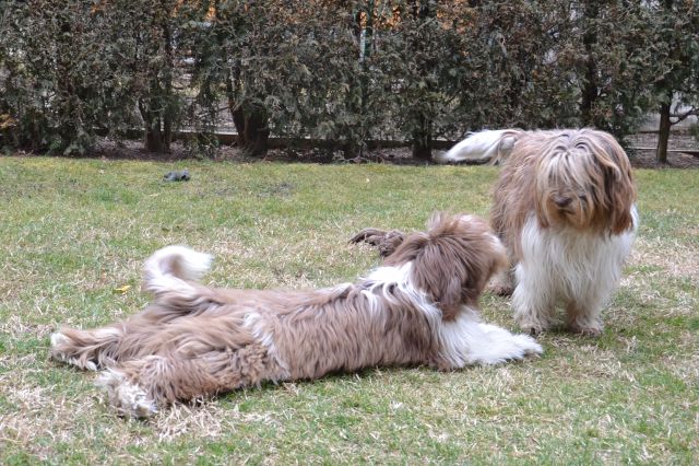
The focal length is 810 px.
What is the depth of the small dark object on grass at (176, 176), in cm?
881.2
